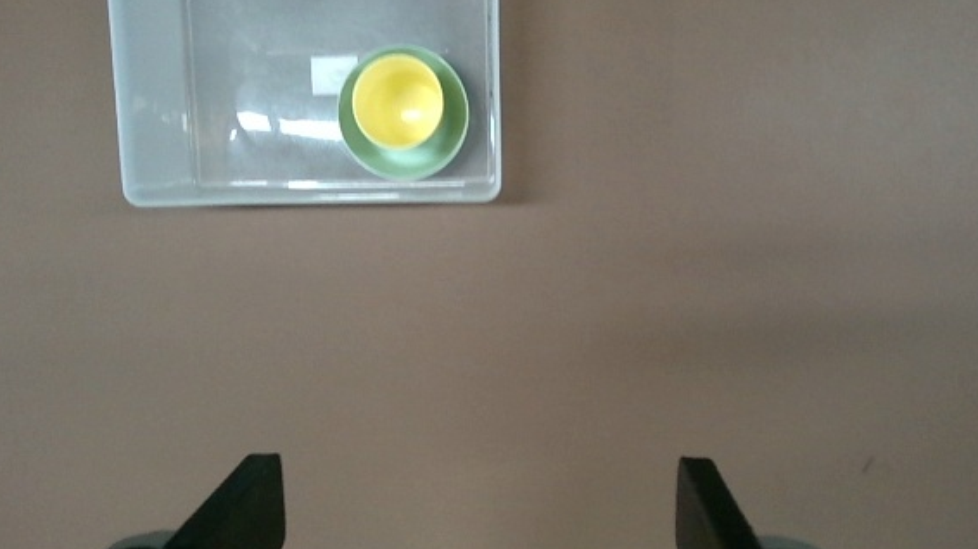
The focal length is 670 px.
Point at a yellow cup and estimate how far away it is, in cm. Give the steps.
Position in the image: (400, 92)
Opposite edges: (397, 54), (397, 149)
Size in the image = 149 - 54 = 95 px
True size ≈ 8.1 cm
Distance = focal length * true size / size in the image = 670 * 8.1 / 95 = 57.1 cm
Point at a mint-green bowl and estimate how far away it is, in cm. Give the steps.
Position in the image: (396, 164)
Opposite edges: (339, 113), (467, 113)
Size in the image = 467 - 339 = 128 px
True size ≈ 11.8 cm
Distance = focal length * true size / size in the image = 670 * 11.8 / 128 = 61.8 cm
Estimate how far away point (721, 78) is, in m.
0.639
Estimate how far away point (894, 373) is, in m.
0.668
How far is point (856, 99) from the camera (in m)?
0.638
